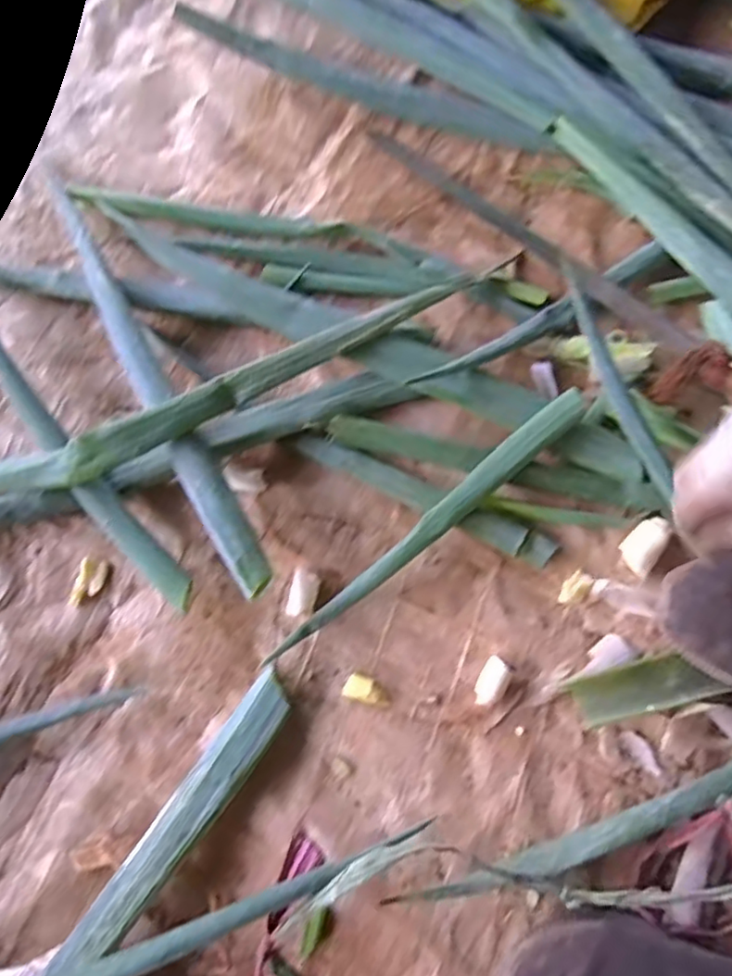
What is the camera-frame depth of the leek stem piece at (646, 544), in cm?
43.5
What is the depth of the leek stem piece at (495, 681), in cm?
42.2
